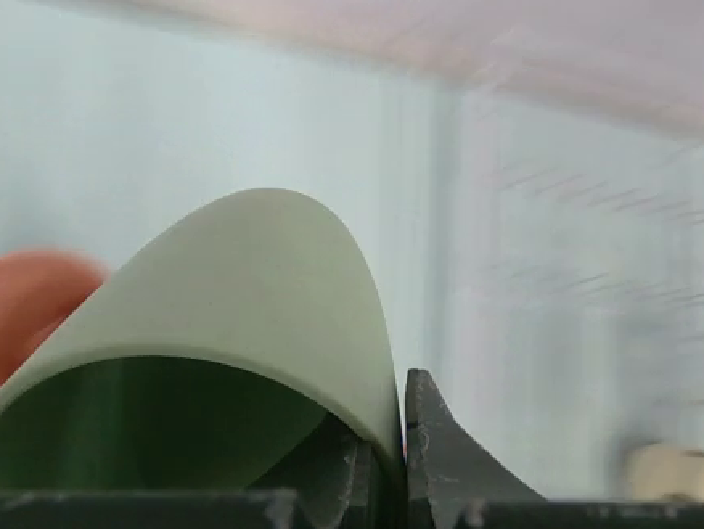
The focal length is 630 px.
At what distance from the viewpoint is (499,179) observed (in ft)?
1.957

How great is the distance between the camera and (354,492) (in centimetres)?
7.6

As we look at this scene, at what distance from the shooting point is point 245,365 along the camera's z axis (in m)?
0.094

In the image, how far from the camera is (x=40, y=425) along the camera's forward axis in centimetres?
12.1

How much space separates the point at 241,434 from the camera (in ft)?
0.522

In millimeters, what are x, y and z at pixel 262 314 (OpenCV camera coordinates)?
(-15, 8, 106)

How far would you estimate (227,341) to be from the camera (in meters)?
0.096

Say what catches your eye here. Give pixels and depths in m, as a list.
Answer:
- pale green cup (235, 295): 0.109 m

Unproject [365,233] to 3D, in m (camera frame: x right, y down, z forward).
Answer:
(0.013, -0.026, 0.546)

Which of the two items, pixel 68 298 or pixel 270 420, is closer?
pixel 270 420

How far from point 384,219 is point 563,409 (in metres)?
0.240

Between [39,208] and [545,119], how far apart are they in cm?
46.0

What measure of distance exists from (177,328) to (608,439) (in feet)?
1.854

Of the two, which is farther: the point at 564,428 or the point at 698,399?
the point at 698,399

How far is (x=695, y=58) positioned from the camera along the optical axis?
0.579m

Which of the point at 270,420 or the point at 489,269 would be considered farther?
the point at 489,269

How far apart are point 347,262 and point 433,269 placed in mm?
416

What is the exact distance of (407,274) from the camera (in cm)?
54.9
